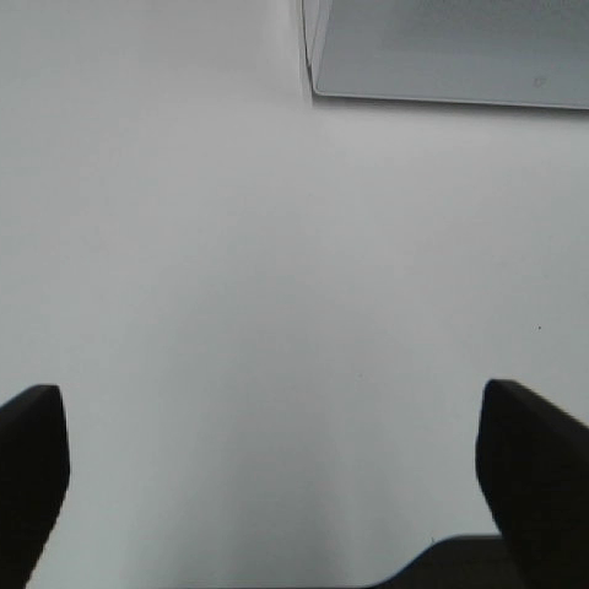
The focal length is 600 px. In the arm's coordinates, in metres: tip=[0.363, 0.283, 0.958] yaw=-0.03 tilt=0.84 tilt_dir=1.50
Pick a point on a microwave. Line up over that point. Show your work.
Microwave: pixel (486, 49)
Where the gripper would land: (244, 522)
Error right in the image ≈ 0.156 m
Error up in the image ≈ 0.299 m
Image right, in the arm's axes = (cos(yaw), sin(yaw)) = (cos(-0.03), sin(-0.03)) = (1.000, -0.030)
Image up, in the arm's axes = (-sin(yaw), cos(yaw)) = (0.030, 1.000)
Move = error right × image right + error up × image up = 0.156 × (1.000, -0.030) + 0.299 × (0.030, 1.000) = (0.165, 0.294) m
New position = tip + move = (0.363, 0.283) + (0.165, 0.294) = (0.528, 0.577) m
Distance to move = √(0.165² + 0.294²) = 0.337 m
Lined up before the move (within 0.02 m)? 0.337 ≥ 0.02, so no
